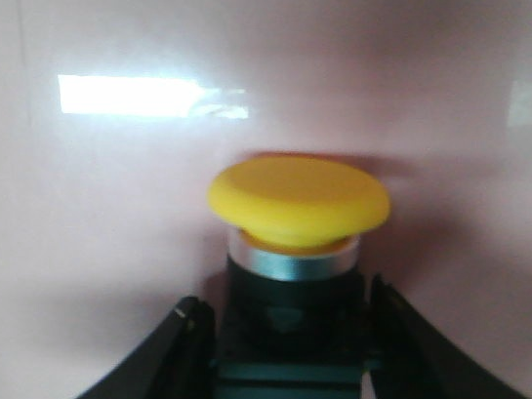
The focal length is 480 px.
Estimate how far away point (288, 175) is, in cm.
10.7
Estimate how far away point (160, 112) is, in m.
0.119
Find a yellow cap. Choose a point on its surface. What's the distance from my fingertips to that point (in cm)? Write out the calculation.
Where the fingertips would meet: pixel (292, 331), depth ≈ 11.7 cm
Yellow cap: pixel (293, 201), depth ≈ 9.5 cm
Forward = object depth - fingertip depth = 9.5 - 11.7 = -2.2 cm
Right of the fingertips ≈ 0.0 cm
Down from the fingertips ≈ -3.2 cm
Total distance = √(forward² + right² + down²) = √((-2.2)² + 0.0² + (-3.2)²) = 3.9 cm
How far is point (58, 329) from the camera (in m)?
0.135
